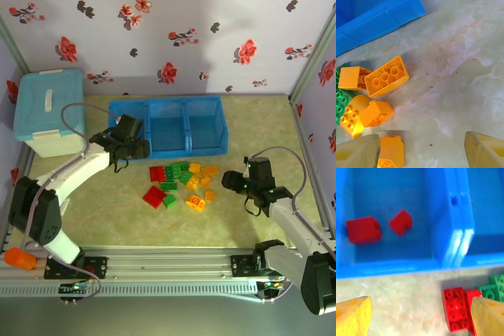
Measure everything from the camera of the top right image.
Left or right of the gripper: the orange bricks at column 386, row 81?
left
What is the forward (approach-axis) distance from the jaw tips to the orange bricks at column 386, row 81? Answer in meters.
0.101 metres
